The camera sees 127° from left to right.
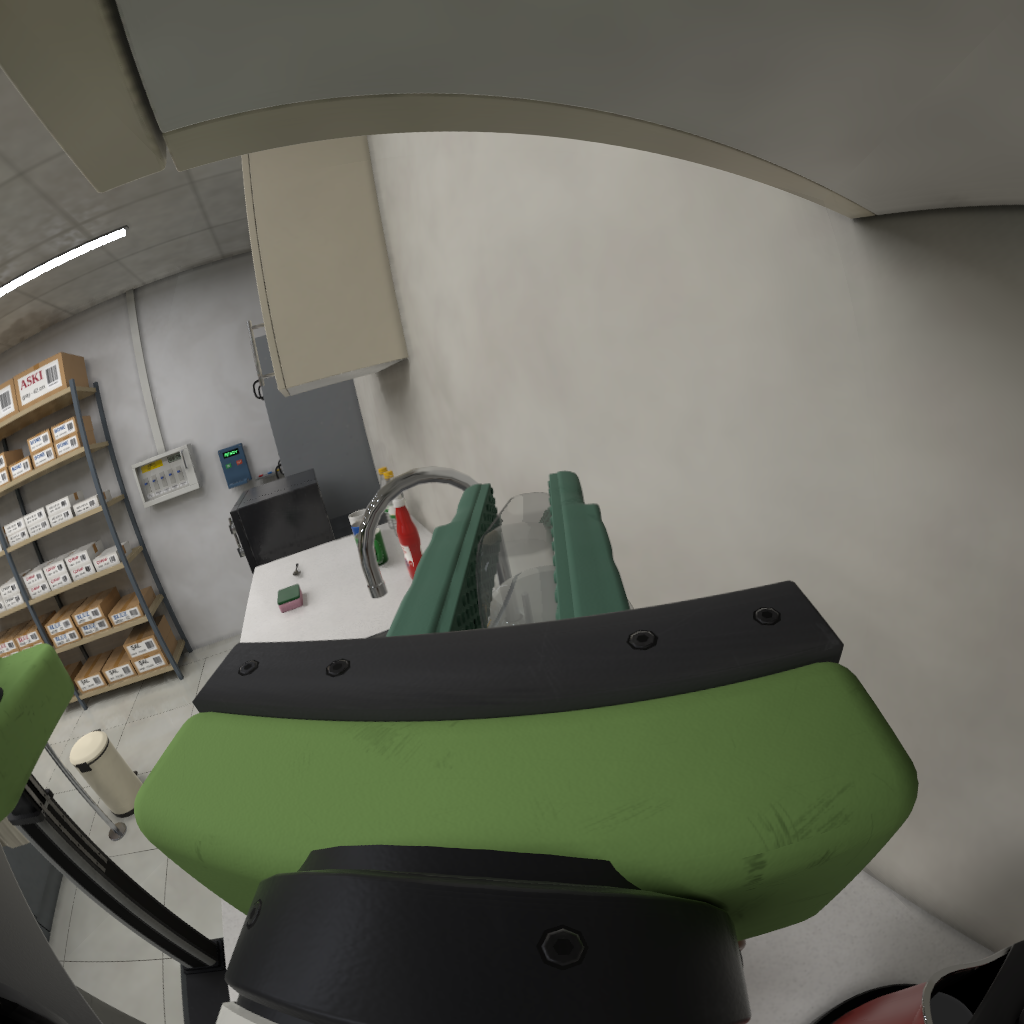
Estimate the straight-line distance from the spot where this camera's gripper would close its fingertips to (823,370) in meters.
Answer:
0.220

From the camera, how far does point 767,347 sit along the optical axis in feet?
0.893

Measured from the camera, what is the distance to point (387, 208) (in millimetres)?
895

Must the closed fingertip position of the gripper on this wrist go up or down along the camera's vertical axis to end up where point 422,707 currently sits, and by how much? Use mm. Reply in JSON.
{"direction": "down", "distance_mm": 31}

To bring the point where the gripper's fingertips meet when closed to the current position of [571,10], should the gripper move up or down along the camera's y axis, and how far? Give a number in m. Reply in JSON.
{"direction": "up", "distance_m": 0.084}

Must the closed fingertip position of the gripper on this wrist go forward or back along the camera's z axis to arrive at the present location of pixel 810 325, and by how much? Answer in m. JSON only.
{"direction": "forward", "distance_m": 0.050}

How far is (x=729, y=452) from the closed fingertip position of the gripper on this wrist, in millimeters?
231

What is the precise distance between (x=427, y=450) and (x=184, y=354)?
8.082 ft

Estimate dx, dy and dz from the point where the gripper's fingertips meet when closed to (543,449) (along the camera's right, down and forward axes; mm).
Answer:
(37, -82, 432)

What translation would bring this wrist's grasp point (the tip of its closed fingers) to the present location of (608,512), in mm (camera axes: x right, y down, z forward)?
(106, 3, 338)

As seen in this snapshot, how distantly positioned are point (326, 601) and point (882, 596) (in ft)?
3.786

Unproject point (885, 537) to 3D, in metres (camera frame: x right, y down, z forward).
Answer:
(0.241, 0.016, 0.229)

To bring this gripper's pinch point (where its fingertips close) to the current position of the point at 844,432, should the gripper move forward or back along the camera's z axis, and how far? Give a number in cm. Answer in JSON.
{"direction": "forward", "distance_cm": 5.4}

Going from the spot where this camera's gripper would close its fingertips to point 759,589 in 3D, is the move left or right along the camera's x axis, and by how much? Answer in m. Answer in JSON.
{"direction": "right", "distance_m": 0.037}

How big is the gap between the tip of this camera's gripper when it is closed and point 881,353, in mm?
230

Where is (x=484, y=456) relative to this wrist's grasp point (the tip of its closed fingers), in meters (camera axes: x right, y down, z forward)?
(-0.054, -0.097, 0.638)

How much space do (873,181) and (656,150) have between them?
10.9 centimetres

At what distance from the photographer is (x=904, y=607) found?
0.223 meters

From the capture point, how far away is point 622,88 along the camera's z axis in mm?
74

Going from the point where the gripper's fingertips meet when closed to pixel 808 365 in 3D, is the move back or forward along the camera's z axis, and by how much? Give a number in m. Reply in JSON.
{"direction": "forward", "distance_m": 0.062}
